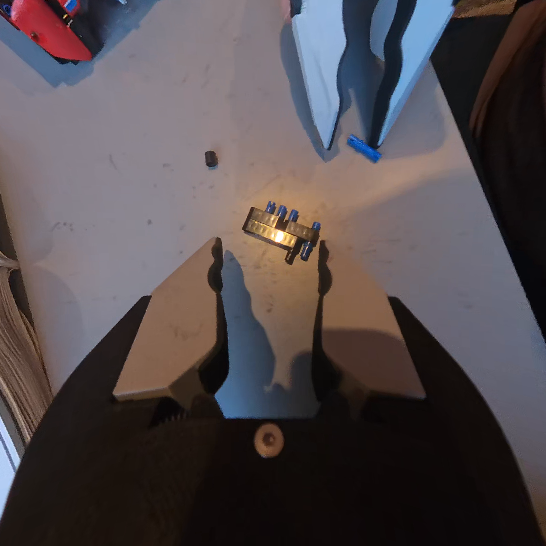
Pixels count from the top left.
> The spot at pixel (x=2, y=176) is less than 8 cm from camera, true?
no
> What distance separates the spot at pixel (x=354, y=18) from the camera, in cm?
17.1 cm
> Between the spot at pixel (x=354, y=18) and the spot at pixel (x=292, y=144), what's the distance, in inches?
4.0 in
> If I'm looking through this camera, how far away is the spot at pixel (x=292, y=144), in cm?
16.9 cm
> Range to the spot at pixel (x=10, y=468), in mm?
145 mm
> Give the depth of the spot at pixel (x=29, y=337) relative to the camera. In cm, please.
17.1 cm
